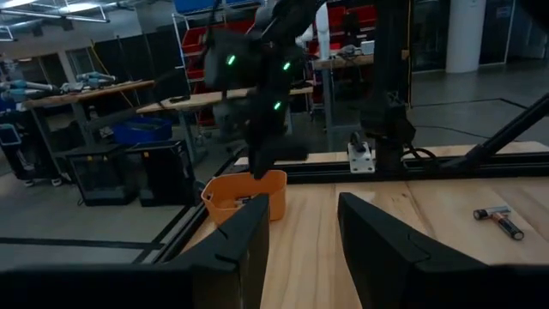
Question: Is it the case that point (315,68) is closer to the camera than point (421,213)?
[A] No [B] Yes
Answer: [A]

Question: Work out how far point (421,213) is from point (480,97).
[A] 4.30 meters [B] 16.88 meters [C] 8.51 meters [D] 33.45 meters
Answer: [A]

Question: How far does the camera sit from point (480,97)?
[A] 6.30 meters [B] 10.49 meters [C] 3.78 meters
Answer: [C]

Question: camera to point (177,63) distance pls
[A] 1.73 meters [B] 3.80 meters
Answer: [B]

Question: what is distance of point (252,267) to the camera
[A] 0.04 meters [B] 0.22 meters [C] 0.12 meters [D] 0.07 meters
Answer: [D]

Question: So how far is point (17,202) from point (315,68)?
[A] 3.34 meters [B] 1.99 meters
Answer: [A]

Question: Report the depth value at point (17,202).
[A] 1.35 meters [B] 2.88 meters [C] 1.97 meters [D] 4.22 meters
Answer: [B]

Question: 2 meters — is point (58,91) closer than that to the camera?
[A] Yes [B] No
Answer: [B]

